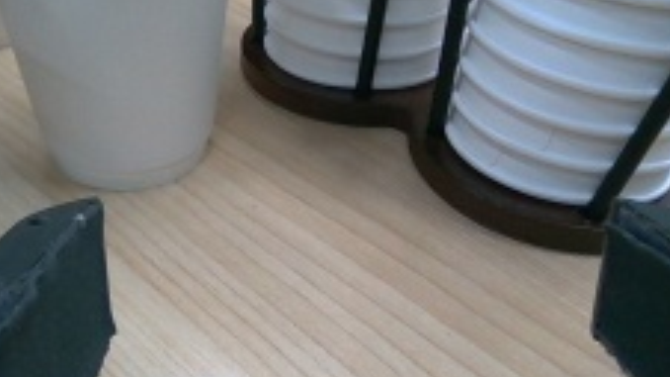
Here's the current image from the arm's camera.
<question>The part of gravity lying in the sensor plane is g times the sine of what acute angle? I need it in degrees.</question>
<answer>Roughly 53 degrees</answer>
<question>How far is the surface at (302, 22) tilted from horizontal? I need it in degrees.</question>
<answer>Roughly 89 degrees</answer>
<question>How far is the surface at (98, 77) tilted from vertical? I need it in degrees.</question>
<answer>Roughly 5 degrees</answer>
